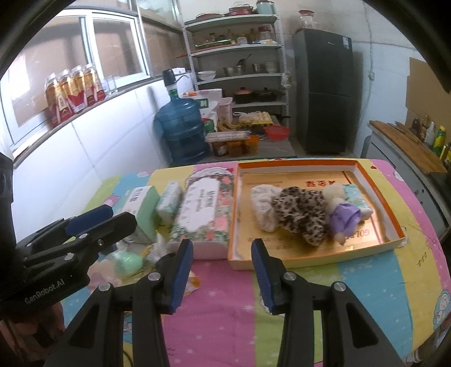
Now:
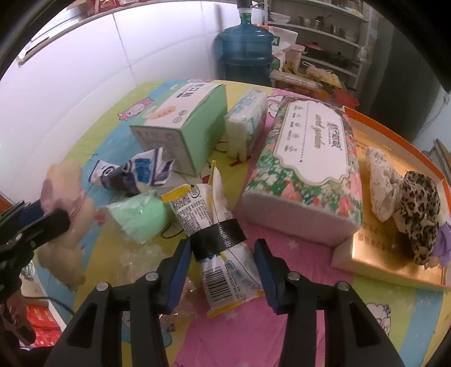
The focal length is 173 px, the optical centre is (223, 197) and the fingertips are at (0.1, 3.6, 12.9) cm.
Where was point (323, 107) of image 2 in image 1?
[208, 180]
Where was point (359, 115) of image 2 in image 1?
[253, 163]
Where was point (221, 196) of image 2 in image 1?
[163, 245]
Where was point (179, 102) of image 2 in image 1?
[131, 205]
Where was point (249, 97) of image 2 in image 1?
[167, 190]
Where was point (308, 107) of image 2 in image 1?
[198, 185]
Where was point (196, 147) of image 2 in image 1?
[147, 228]
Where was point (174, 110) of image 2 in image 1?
[130, 210]
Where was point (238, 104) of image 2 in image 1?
[162, 197]
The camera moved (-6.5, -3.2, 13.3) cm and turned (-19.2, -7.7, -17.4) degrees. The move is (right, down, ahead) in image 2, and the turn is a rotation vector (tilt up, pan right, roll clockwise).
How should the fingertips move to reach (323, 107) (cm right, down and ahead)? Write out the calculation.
Same point in image 1: (208, 180)
Lens distortion: too large to triangulate
Depth ≈ 13.8 cm
Right of the camera ≈ 10.2 cm
Down from the camera ≈ -9.1 cm
From the fingertips = (right, down, depth) − fingertips = (10.2, -9.1, 13.8) − (0.1, 3.6, 12.9) = (10.1, -12.7, 0.9) cm
If I closed now, would that point be between the fingertips? no
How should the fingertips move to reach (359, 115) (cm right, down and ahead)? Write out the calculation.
Same point in image 1: (253, 163)
Lens distortion: too large to triangulate
Depth ≈ 18.1 cm
Right of the camera ≈ 20.9 cm
Down from the camera ≈ -12.5 cm
From the fingertips = (right, down, depth) − fingertips = (20.9, -12.5, 18.1) − (0.1, 3.6, 12.9) = (20.8, -16.1, 5.2) cm
If I closed now, would that point be between the fingertips? no
